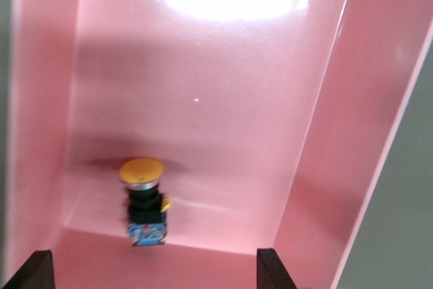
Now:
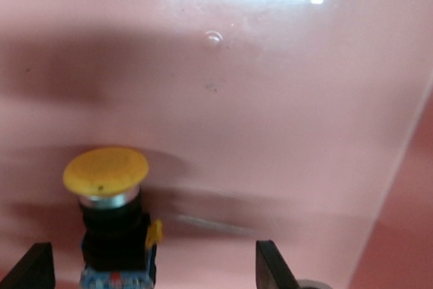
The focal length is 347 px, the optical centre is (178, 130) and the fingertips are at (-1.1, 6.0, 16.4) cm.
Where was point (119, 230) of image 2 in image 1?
[147, 202]
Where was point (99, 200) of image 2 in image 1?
[138, 186]
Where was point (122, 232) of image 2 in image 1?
[149, 203]
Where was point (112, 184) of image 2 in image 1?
[146, 178]
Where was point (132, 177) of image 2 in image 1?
[155, 174]
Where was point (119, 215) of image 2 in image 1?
[147, 194]
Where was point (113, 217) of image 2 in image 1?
[144, 195]
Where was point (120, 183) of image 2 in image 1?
[149, 177]
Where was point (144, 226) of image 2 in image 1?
[160, 200]
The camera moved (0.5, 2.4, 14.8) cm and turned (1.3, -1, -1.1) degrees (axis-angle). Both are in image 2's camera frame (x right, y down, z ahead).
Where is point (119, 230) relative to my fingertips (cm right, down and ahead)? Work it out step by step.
Match in image 1: (147, 202)
Lens distortion: small
Corrected for the turn = (147, 202) rotated by (-1.3, 1, 1.1) degrees = (152, 210)
Disparity in x = 152 - 119 = 33 px
Pixels from centre = 152 - 178 = -26 px
Depth = (focal length · move right - pixels from centre · move ahead) / disparity = (347 · 0.5 - (-26) · 14.8) / 33 = (173.5 - (-384.8)) / 33 = 558.3 / 33 = 16.9 cm
Right of the camera = (x - centre x) · depth / focal length = (119 - 178) · 16.9 / 347 = -2.9 cm
Down from the camera = (y - centre y) · depth / focal length = (230 - 130) · 16.9 / 347 = 4.9 cm
Offset = (right, down, depth) - fingertips = (-2.9, 4.9, 16.9) - (-1.1, 6.0, 16.4) = (-1.8, -1.1, 0.5) cm
Would closing now pinch that exact spot? maybe
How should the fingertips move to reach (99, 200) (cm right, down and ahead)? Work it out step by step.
Match in image 1: (138, 186)
Lens distortion: small
Corrected for the turn = (138, 186) rotated by (-1.3, 1, 1.1) degrees = (143, 193)
Disparity in x = 143 - 99 = 44 px
Pixels from centre = 143 - 178 = -35 px
Depth = (focal length · move right - pixels from centre · move ahead) / disparity = (347 · 0.5 - (-35) · 14.8) / 44 = (173.5 - (-518)) / 44 = 691.5 / 44 = 15.7 cm
Right of the camera = (x - centre x) · depth / focal length = (99 - 178) · 15.7 / 347 = -3.6 cm
Down from the camera = (y - centre y) · depth / focal length = (200 - 130) · 15.7 / 347 = 3.2 cm
Offset = (right, down, depth) - fingertips = (-3.6, 3.2, 15.7) - (-1.1, 6.0, 16.4) = (-2.5, -2.8, -0.7) cm
Would closing now pinch that exact spot? no
